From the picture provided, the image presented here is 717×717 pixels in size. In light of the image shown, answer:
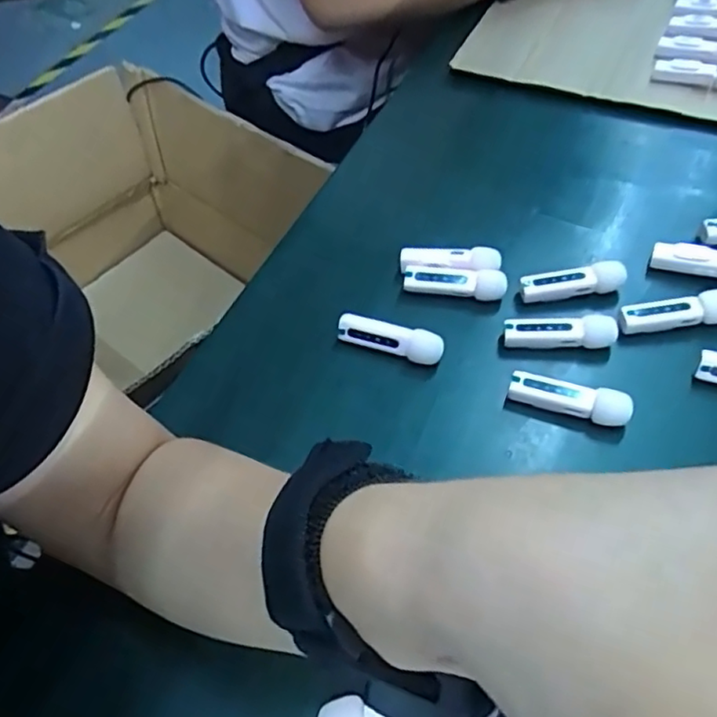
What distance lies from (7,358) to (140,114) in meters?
0.663

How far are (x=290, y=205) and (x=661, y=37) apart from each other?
39.0 centimetres

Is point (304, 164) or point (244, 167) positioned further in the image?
point (244, 167)

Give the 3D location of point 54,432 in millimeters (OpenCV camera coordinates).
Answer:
(-114, 28, 236)

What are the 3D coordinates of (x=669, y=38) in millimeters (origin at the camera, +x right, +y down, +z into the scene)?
(266, -273, 535)

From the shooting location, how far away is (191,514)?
0.227 metres

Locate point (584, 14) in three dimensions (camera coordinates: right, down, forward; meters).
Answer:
(0.205, -0.312, 0.568)

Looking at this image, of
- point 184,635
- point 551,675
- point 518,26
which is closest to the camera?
point 551,675

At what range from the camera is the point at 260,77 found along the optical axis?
74.5cm

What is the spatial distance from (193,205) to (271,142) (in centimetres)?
24.5

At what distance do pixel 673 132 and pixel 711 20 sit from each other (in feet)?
0.456

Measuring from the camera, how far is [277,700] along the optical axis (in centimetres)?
28.1

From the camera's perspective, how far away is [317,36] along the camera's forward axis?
63.9 centimetres

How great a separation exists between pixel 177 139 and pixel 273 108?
126 millimetres

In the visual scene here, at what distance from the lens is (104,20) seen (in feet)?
7.336

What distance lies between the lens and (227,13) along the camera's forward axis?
713 millimetres

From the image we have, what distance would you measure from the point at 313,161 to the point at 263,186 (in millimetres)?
103

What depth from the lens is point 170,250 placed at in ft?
3.081

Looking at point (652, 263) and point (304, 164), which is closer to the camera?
point (652, 263)

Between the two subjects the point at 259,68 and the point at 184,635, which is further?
the point at 259,68

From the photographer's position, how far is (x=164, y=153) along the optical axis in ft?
2.664

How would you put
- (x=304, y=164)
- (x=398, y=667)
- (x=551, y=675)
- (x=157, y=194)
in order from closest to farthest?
(x=551, y=675), (x=398, y=667), (x=304, y=164), (x=157, y=194)

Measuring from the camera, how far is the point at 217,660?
0.288m
